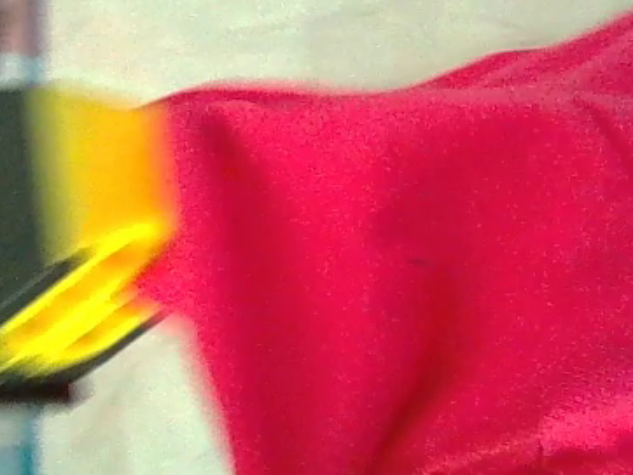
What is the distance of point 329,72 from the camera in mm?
410

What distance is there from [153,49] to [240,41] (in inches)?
4.44

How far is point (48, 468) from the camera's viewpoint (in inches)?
24.90

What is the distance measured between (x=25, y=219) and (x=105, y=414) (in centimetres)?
48.4

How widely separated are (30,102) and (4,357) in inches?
1.98

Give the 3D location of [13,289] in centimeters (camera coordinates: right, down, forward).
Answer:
(-5.4, 0.9, 11.8)

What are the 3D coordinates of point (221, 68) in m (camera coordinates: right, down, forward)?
(-0.067, -0.117, 0.485)

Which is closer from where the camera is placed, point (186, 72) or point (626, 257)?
point (626, 257)

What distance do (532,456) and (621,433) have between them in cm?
3.0

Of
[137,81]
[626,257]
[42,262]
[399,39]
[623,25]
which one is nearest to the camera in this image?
[42,262]

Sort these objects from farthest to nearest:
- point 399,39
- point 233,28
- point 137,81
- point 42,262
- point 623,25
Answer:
point 137,81
point 233,28
point 399,39
point 623,25
point 42,262

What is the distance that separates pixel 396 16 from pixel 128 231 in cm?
29.3

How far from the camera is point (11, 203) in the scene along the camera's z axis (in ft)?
0.403

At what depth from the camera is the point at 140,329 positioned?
0.159 meters

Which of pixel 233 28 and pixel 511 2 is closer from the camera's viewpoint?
pixel 511 2

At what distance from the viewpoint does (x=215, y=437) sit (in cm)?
45.5

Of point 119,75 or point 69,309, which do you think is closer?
point 69,309

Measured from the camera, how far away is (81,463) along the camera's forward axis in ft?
1.927

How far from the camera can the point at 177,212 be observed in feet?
0.410

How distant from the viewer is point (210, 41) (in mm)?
497

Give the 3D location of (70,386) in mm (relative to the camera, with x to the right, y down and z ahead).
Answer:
(-68, 41, 184)

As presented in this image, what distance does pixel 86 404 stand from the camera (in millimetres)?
587
